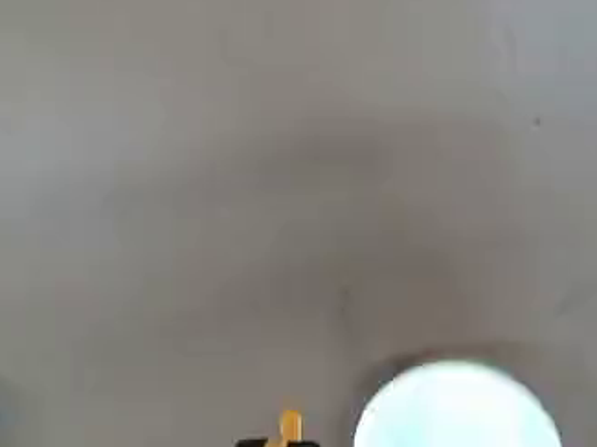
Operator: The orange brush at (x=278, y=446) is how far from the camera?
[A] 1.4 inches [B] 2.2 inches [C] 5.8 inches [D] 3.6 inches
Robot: C
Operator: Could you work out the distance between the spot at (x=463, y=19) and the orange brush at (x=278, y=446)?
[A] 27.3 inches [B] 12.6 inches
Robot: B
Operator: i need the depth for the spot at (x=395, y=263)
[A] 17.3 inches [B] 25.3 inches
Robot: A
